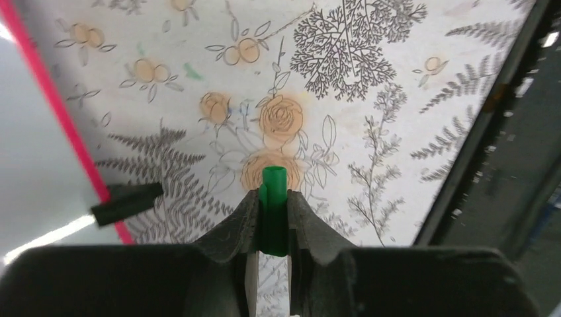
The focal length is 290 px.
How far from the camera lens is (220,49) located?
0.509 ft

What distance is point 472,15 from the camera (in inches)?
5.78

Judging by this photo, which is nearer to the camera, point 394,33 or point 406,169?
point 394,33

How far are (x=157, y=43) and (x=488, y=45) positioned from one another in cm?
18.0

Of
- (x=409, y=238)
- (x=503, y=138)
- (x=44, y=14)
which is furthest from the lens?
(x=409, y=238)

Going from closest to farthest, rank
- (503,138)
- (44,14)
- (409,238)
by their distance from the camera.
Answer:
(44,14)
(503,138)
(409,238)

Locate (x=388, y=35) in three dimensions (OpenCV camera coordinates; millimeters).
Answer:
(57, -68, 151)

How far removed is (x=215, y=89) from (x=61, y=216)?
0.108 meters

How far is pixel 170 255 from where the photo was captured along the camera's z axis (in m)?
0.033

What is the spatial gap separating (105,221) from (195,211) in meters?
0.058

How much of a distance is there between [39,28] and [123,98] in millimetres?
52

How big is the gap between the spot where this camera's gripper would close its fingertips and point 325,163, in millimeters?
49

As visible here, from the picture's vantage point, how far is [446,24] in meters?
0.149

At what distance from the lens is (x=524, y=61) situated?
156mm

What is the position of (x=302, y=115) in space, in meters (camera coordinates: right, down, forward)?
(0.012, -0.027, 0.171)

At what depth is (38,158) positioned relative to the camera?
0.137 metres

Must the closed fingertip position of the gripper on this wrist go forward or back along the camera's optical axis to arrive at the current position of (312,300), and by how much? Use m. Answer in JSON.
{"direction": "back", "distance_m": 0.092}

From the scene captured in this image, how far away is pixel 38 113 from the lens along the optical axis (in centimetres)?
13.5

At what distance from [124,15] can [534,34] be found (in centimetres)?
21.9

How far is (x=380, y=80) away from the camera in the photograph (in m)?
0.162

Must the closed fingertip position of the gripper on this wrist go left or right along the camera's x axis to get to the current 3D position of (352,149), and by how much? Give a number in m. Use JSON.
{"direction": "right", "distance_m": 0.047}

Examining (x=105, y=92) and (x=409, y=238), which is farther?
(x=409, y=238)

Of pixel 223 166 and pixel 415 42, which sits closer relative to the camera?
pixel 415 42

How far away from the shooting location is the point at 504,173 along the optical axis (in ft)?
0.607

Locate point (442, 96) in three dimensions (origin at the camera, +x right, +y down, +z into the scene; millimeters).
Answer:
(94, -38, 165)

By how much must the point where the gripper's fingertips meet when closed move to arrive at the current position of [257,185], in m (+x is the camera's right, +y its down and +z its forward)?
(-0.014, -0.003, 0.043)
